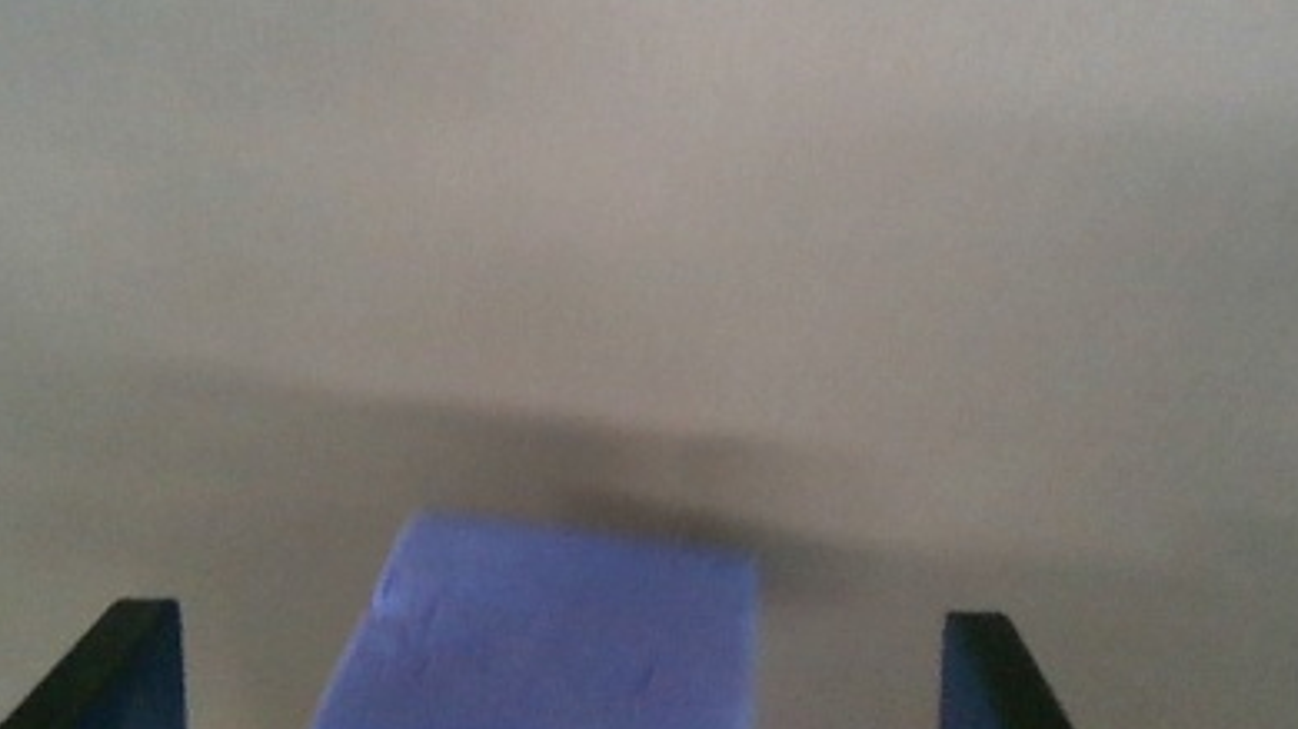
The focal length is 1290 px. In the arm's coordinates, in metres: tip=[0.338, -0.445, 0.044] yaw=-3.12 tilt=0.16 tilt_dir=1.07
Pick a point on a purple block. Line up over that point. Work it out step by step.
Purple block: pixel (537, 727)
Where the gripper would land: (601, 525)
Error right in the image ≈ -0.004 m
Error up in the image ≈ -0.007 m
Image right, in the arm's axes = (cos(yaw), sin(yaw)) = (cos(-3.12), sin(-3.12)) = (-1.000, -0.022)
Image up, in the arm's axes = (-sin(yaw), cos(yaw)) = (0.022, -1.000)
Move = error right * image right + error up * image up = -0.004 * (-1.000, -0.022) + (-0.007) * (0.022, -1.000) = (0.004, 0.007) m
Target = tip + move = (0.338, -0.445) + (0.004, 0.007) = (0.342, -0.438) m
Length of the move = sqrt(0.004^2 + 0.007^2) = 0.008 m
Lined up before moving (within 0.02 m)? 0.008 < 0.02, so yes
